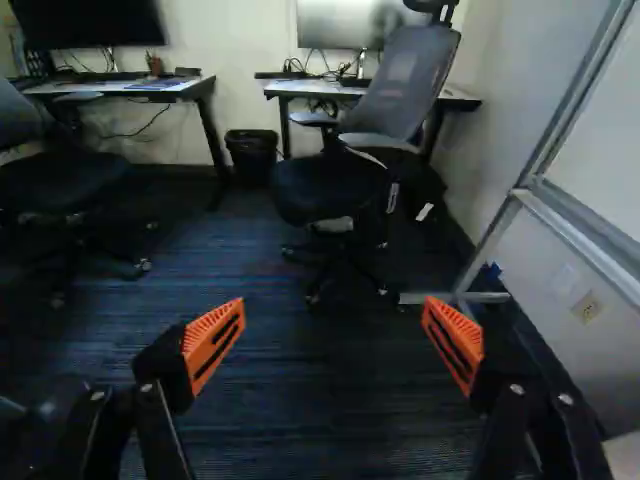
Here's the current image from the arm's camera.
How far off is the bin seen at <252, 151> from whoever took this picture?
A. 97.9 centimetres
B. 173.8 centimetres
B. 173.8 centimetres
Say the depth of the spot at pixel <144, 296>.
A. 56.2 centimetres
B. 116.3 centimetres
B. 116.3 centimetres
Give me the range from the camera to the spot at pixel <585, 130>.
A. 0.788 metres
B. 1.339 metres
A. 0.788 metres
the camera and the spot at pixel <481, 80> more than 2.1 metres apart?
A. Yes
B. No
B. No
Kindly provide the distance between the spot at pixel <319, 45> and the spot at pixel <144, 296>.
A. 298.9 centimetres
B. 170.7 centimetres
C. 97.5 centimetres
B. 170.7 centimetres
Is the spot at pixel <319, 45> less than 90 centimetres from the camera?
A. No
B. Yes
A. No
